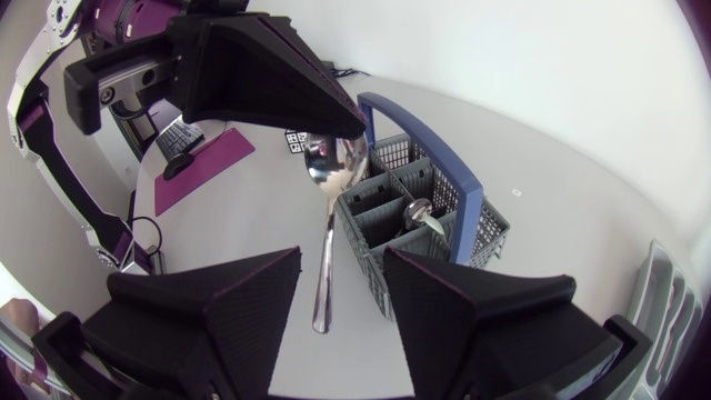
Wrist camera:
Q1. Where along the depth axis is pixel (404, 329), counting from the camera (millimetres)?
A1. 84 millimetres

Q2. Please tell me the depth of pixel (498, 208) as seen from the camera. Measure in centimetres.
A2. 38.0 centimetres

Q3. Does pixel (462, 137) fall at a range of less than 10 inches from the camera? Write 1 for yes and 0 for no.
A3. 0

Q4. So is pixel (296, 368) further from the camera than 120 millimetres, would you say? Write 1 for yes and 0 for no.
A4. 1

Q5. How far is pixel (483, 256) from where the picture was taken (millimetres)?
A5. 247 millimetres

